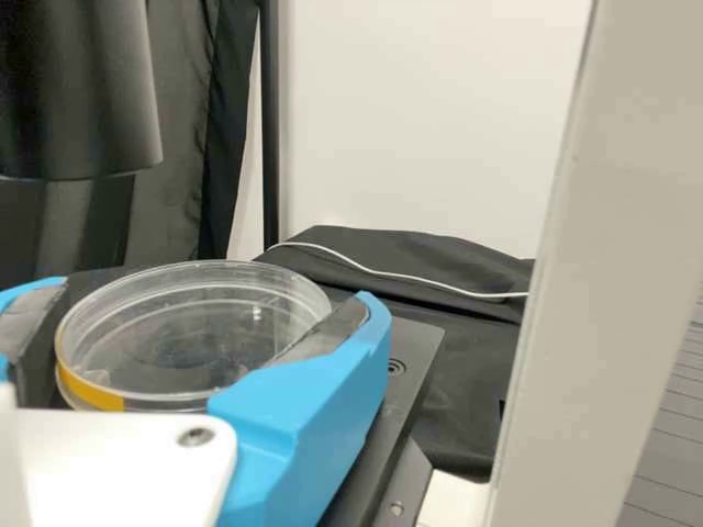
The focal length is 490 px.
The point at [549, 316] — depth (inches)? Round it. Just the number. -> 3
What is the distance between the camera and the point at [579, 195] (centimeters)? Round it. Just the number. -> 7
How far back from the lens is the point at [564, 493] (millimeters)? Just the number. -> 96
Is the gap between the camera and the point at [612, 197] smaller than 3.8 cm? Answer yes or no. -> no
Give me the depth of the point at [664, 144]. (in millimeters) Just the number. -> 66
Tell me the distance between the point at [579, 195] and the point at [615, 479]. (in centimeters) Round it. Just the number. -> 5
